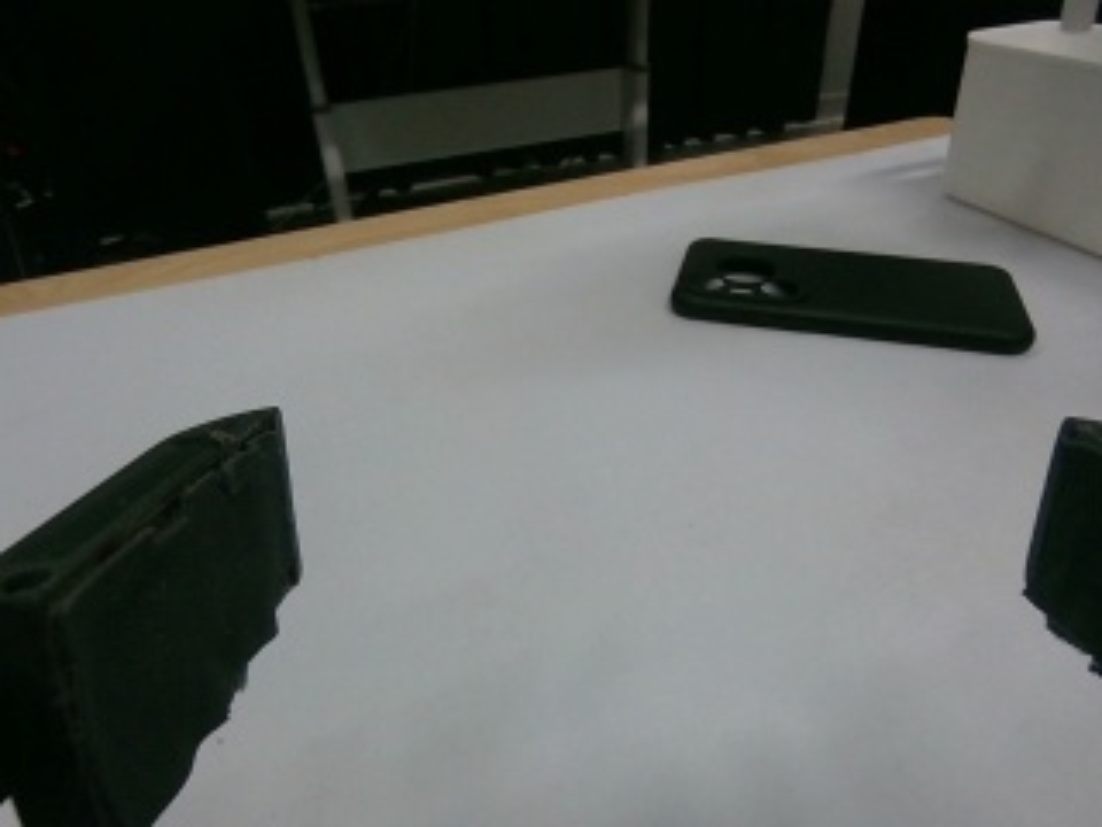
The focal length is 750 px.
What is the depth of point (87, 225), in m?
1.755
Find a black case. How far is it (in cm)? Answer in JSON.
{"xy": [934, 301], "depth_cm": 35.2}
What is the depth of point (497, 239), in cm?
43.8
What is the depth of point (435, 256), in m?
0.421
